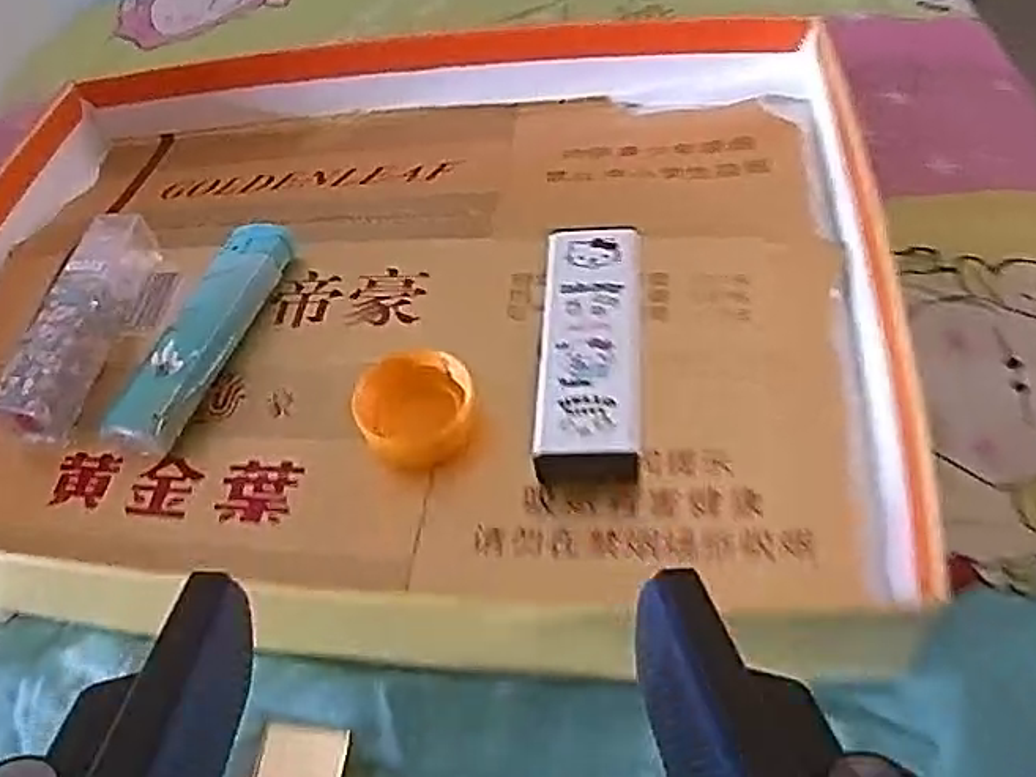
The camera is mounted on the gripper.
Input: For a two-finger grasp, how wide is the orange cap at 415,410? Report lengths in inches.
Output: ~1.3 in.
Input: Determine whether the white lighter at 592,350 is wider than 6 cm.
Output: No.
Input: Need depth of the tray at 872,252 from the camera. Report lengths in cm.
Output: ~23.1 cm.
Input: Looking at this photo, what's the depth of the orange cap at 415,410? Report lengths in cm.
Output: ~24.8 cm.
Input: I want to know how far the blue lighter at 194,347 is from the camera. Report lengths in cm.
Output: ~26.7 cm.
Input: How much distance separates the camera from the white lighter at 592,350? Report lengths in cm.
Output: ~23.9 cm.
